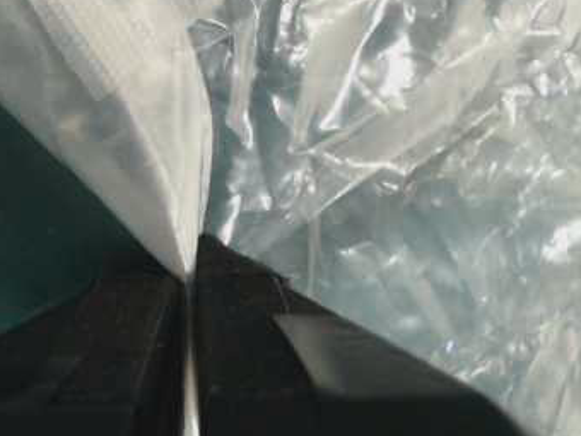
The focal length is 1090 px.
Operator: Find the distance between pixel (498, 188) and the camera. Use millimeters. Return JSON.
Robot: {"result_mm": 184}
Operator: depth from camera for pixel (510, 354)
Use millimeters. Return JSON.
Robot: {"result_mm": 186}
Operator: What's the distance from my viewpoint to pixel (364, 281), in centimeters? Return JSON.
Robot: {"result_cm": 17.3}
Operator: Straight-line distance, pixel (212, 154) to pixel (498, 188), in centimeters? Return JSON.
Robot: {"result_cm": 5.2}
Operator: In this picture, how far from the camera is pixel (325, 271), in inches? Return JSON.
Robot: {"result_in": 6.7}
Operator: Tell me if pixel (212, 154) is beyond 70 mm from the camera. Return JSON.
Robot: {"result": true}
